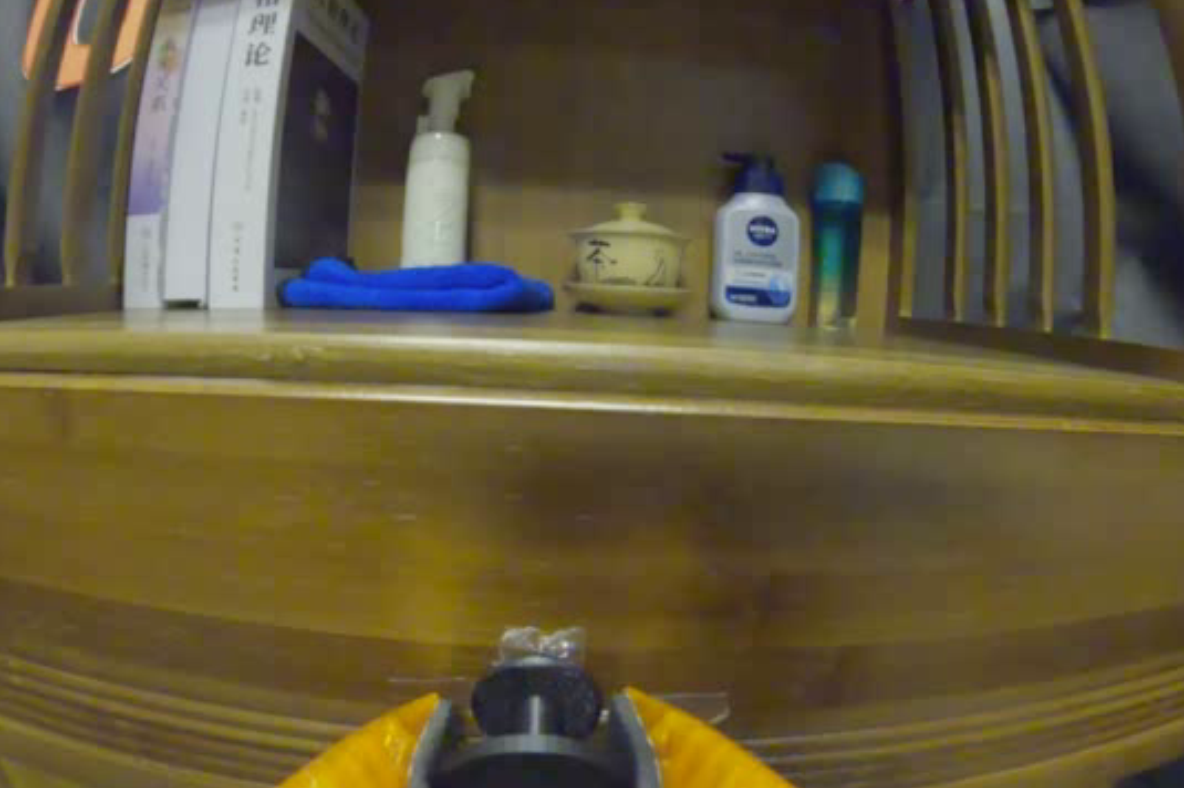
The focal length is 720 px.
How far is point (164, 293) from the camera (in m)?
0.363
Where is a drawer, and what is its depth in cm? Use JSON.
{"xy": [523, 550], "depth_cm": 15.2}
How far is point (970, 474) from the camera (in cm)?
14.8
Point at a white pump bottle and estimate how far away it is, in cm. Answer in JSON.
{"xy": [437, 173], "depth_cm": 45.4}
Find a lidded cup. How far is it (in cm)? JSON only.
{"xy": [629, 255], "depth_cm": 43.2}
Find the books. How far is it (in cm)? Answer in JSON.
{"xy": [246, 129], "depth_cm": 34.0}
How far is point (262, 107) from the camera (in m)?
0.337
